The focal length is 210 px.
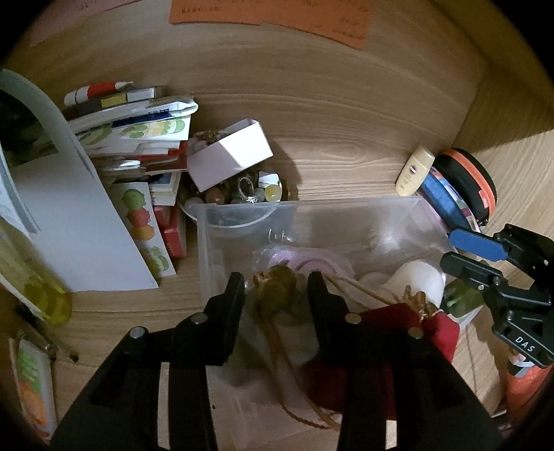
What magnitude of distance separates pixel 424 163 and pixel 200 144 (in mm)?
339

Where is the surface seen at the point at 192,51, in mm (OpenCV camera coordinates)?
(-78, -162, 139)

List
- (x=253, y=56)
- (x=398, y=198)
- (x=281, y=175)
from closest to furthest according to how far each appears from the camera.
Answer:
(x=253, y=56)
(x=398, y=198)
(x=281, y=175)

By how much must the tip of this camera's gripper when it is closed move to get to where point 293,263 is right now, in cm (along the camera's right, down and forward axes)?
(1.5, -0.1, 5.0)

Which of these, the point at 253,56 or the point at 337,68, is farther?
the point at 337,68

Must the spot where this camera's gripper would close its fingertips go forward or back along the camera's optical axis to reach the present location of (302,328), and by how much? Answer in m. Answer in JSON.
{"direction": "back", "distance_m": 0.039}

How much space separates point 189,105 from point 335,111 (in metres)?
0.185

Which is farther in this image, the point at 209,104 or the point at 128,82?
the point at 209,104

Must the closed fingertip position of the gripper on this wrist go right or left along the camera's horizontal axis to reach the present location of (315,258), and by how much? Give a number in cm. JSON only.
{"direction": "right", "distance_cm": 3.6}

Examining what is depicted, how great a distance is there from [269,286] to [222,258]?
0.352 feet

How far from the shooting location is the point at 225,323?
78 mm

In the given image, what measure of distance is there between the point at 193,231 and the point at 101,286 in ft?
0.410

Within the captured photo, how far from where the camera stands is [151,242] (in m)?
0.154

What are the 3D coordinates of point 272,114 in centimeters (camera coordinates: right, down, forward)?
(-0.4, -12.5, 22.0)

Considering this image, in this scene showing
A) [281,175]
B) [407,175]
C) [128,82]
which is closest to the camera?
[128,82]

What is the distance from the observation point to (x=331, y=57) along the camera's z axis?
0.577 ft

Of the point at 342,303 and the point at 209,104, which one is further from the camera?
the point at 209,104

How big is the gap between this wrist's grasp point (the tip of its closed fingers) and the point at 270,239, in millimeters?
84

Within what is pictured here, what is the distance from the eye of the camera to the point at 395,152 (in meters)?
0.317

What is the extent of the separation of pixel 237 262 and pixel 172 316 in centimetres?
8.6

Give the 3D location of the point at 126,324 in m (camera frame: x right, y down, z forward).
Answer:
(-0.142, 0.094, 0.149)

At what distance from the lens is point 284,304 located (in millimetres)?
103

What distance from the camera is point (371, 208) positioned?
0.210m

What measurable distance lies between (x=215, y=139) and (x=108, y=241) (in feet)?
0.418

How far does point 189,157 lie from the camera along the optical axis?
0.520 feet

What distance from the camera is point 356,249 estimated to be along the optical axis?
0.251 meters

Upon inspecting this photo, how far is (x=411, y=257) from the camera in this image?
23.9 centimetres
